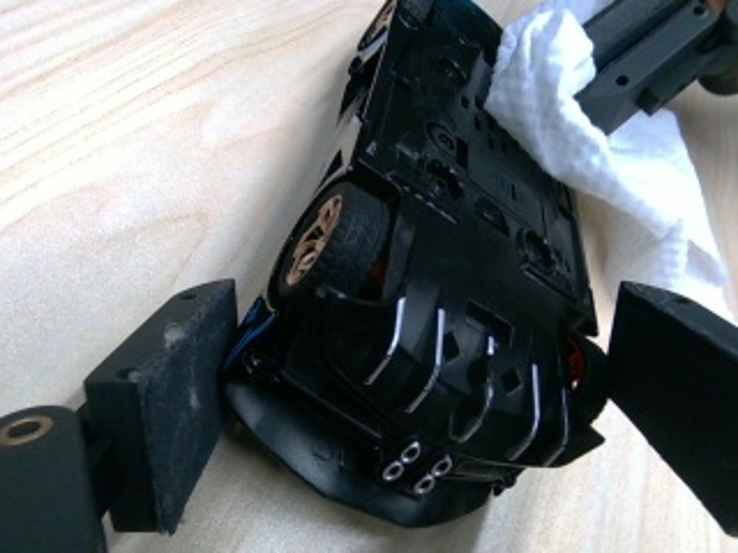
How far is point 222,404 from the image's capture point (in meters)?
0.083

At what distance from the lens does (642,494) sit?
126 mm

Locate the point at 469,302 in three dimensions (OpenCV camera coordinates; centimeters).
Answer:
(1.6, 0.4, 7.8)

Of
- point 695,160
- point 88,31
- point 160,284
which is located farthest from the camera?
point 695,160

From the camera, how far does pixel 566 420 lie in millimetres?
80

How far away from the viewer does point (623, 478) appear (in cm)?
12.6

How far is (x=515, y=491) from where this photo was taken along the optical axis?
11.4 centimetres

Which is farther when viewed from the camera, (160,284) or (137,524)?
(160,284)

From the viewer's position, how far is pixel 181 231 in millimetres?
117

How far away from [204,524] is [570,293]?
7.9cm

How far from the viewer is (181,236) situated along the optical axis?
0.116m

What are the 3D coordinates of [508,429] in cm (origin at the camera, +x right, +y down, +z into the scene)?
(2.1, 2.3, 7.5)

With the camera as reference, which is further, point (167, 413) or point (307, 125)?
point (307, 125)

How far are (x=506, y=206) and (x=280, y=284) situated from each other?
46 millimetres

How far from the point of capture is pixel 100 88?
129 mm

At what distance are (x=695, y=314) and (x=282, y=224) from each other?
9.1cm

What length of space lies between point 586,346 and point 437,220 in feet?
0.113

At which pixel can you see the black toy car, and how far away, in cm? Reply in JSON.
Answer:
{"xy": [446, 286], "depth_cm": 7.7}
